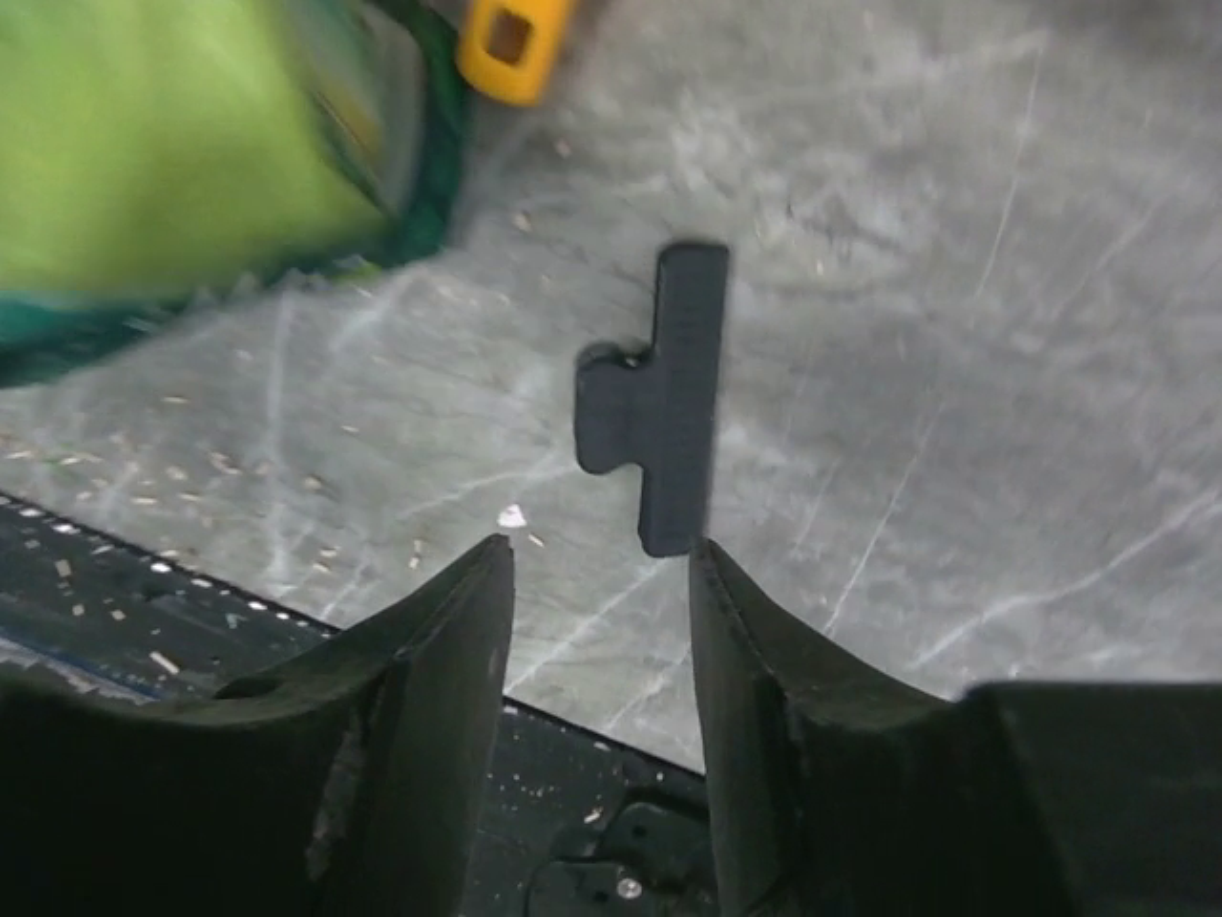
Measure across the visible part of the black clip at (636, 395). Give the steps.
Physical span ≈ 4.2 cm
Edges: (577, 390), (714, 402)
Span in pixels = √((714 - 577)² + (402 - 390)²) = 138 px
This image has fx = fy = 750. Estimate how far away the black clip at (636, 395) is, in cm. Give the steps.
Depth = focal length · physical span / span in pixels = 750 · 4.2 / 138 = 22.8 cm
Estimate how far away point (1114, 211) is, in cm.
20.9
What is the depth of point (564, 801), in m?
0.300
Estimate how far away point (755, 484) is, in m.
0.247
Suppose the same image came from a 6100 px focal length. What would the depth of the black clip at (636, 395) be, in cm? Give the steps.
Depth = focal length · physical span / span in pixels = 6100 · 4.2 / 138 = 185.7 cm
